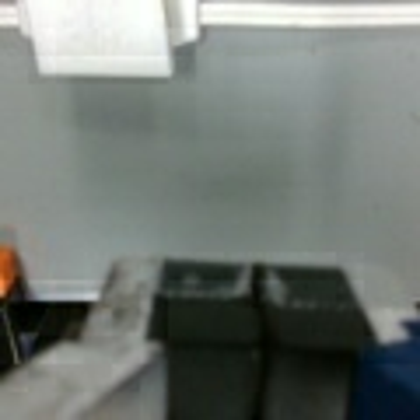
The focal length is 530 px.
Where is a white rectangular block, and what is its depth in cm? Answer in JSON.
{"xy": [68, 36], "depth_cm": 16.3}
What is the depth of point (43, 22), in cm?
16.2
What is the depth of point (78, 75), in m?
0.169
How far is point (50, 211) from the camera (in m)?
0.217
